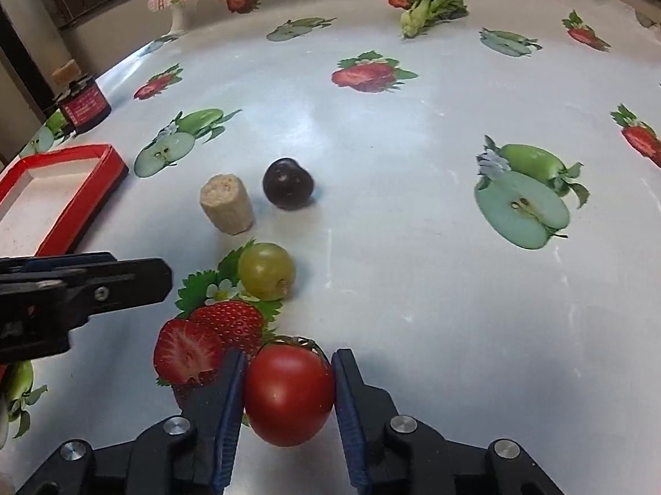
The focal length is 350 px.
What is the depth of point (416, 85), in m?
0.247
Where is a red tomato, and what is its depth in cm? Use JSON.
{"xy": [288, 394], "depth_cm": 10.4}
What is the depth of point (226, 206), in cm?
17.9
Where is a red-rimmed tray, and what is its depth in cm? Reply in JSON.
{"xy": [53, 193], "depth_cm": 29.2}
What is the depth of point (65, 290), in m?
0.082
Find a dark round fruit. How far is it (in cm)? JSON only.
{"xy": [288, 185], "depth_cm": 18.5}
